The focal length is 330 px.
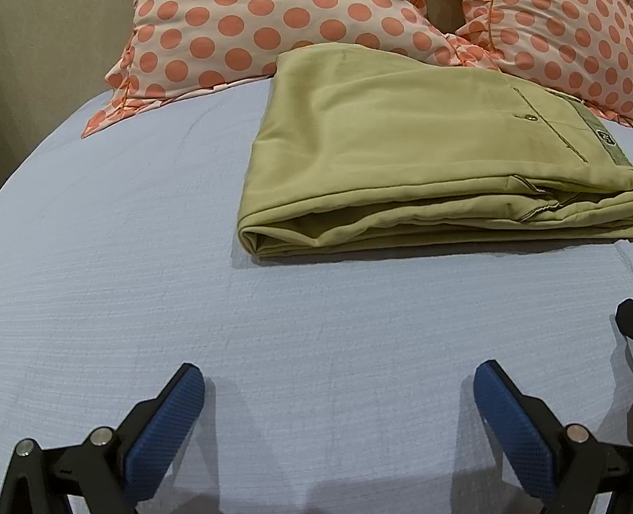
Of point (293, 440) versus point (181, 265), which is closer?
point (293, 440)

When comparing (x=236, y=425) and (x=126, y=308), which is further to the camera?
(x=126, y=308)

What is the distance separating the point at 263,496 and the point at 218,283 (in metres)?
0.092

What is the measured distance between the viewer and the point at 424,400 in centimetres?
10.2

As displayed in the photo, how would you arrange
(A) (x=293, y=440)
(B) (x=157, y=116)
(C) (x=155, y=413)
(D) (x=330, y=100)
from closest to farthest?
1. (C) (x=155, y=413)
2. (A) (x=293, y=440)
3. (D) (x=330, y=100)
4. (B) (x=157, y=116)

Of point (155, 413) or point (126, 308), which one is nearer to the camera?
point (155, 413)

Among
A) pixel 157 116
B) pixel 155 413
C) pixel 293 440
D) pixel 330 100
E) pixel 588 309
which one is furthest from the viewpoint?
pixel 157 116

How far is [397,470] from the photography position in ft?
0.283

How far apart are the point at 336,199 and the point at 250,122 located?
156mm

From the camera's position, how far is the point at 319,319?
126 mm

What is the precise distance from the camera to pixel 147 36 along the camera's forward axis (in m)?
0.280

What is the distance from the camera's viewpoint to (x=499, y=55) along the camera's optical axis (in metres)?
0.325

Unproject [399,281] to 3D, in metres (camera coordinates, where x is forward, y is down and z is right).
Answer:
(0.136, 0.010, 0.036)

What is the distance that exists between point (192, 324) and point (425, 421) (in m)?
0.100

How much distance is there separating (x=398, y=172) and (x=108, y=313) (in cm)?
15.4

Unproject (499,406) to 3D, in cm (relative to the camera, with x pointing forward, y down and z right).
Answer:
(7.9, 4.5, 5.6)

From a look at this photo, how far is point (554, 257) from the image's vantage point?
0.457 feet

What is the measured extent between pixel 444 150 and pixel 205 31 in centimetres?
29.6

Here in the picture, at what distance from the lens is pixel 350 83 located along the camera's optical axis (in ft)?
0.730

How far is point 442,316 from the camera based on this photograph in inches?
4.89

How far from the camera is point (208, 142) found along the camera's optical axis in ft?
0.762

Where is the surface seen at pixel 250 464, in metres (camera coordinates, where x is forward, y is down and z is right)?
(0.091, 0.069, -0.024)

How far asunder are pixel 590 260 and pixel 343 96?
19.7 centimetres
